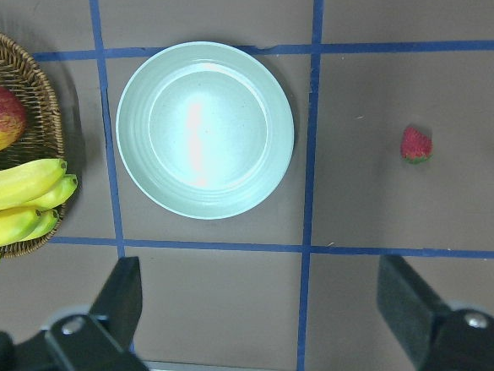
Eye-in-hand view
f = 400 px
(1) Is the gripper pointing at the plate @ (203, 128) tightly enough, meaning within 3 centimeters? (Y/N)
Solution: N.
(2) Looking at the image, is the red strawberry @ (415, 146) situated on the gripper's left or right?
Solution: right
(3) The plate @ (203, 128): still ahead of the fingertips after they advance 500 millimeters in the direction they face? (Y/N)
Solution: N.
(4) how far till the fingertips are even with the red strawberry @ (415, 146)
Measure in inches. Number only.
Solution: 10
